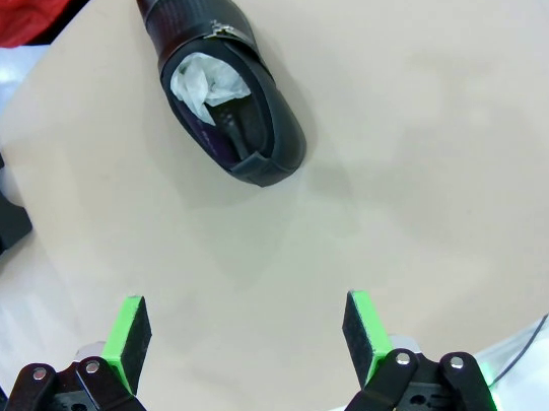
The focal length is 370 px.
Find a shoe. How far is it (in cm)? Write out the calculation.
Position in the image: (199, 19)
Edge pixels: (168, 96), (258, 52)
Size in pixels = √((258 − 168)² + (96 − 52)²) = 100 px
Actual size ≈ 8.5 cm
Distance from the camera = focal length × actual size ÷ size in pixels = 370 × 8.5 ÷ 100 = 31.4 cm
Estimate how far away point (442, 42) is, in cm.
28.4
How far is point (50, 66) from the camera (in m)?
0.448
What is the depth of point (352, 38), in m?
0.314
